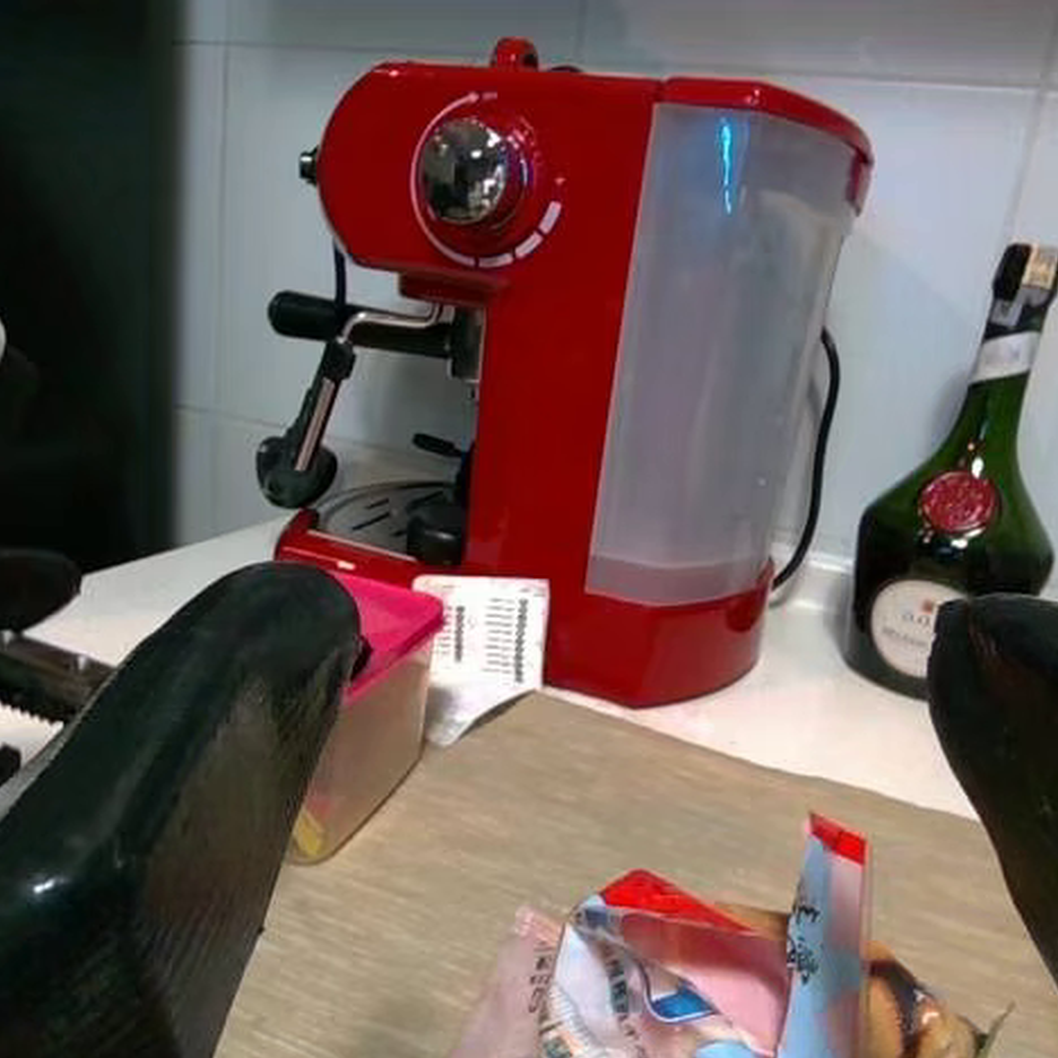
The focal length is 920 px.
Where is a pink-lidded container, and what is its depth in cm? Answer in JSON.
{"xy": [376, 740], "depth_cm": 30.2}
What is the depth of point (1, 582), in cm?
18.7
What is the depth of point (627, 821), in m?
0.338
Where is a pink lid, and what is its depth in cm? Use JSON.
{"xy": [401, 620], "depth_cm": 32.1}
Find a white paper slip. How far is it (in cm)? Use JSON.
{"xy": [487, 661], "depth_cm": 43.5}
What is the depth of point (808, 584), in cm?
59.6
